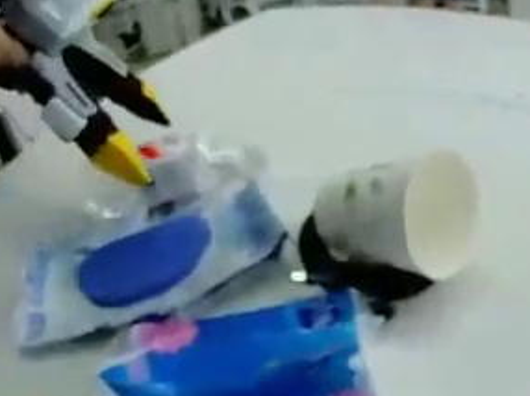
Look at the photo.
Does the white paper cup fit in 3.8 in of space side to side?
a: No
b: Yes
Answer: b
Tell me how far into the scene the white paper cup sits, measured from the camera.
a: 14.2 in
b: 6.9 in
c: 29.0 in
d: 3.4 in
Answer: b
